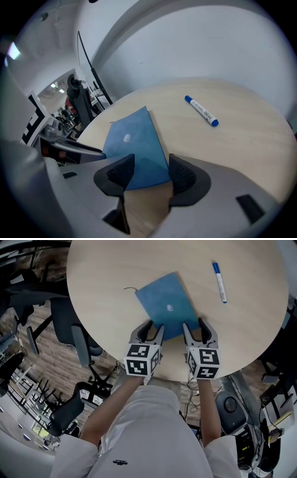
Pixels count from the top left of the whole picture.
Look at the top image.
- Looking at this photo, what's the depth of the pen at (201, 110)?
- Looks like 153 millimeters.
- What's the straight distance from the notebook at (132, 139) over to the spot at (124, 102)?
- roughly 387 millimeters
- Estimate the camera's range to the notebook at (132, 139).
- I'd estimate 147 millimeters.
- How far does the camera sit from the spot at (90, 116)?
- Approximately 464 millimeters.
- Is distance camera to the spot at (124, 102) smaller than 200 millimeters?
- no
- Give me the range from the camera to the spot at (145, 162).
- It's roughly 113 millimeters from the lens.
- How far from the pen at (201, 110) is the spot at (124, 66)?
- Just about 1078 millimeters.
- The spot at (194, 151) is how far from the camera?
- 104 millimeters or so.
